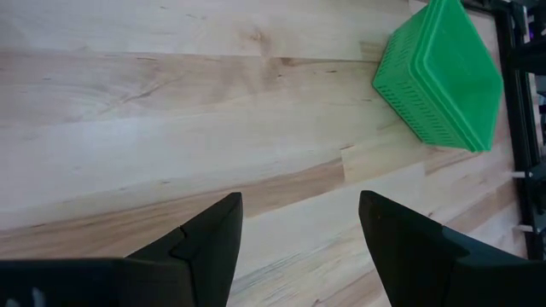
Estimate the distance from the camera to pixel x=93, y=126. I need it in m. -> 0.171
Estimate the distance from the camera to pixel x=354, y=223. I need it in m. -> 0.290
How far does pixel x=511, y=194 lie from the point of view of this shot (m)? -> 0.530
For this image, determine the depth of pixel x=326, y=224. I need it in m. -> 0.270
distance pixel x=326, y=224 and pixel x=366, y=222
I need it in m. -> 0.177
